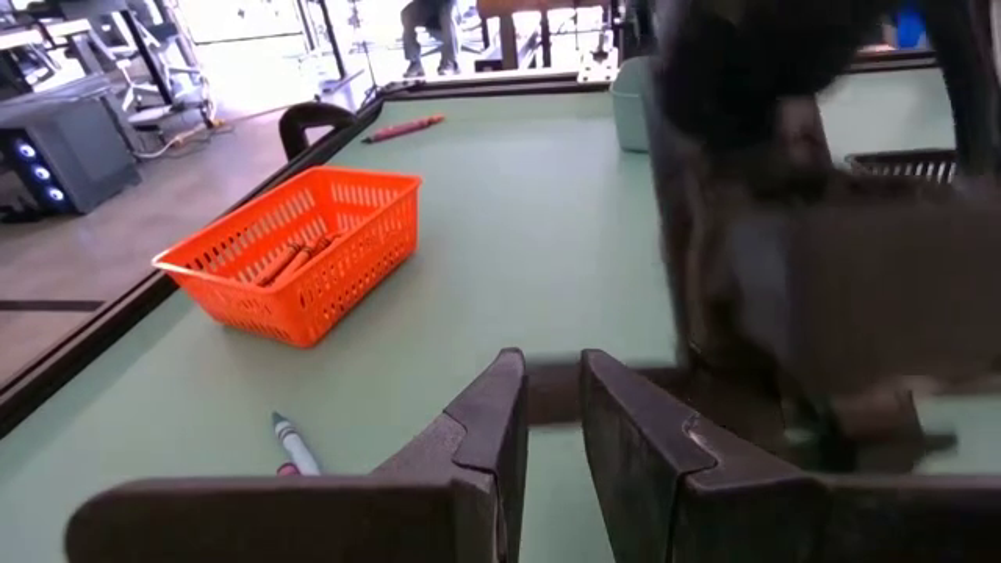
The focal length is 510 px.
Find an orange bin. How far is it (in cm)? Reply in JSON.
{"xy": [352, 204], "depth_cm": 43.8}
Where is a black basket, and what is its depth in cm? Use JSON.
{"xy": [929, 164], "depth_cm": 34.2}
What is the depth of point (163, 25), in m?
3.405
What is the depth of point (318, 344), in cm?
34.6
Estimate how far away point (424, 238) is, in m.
0.453
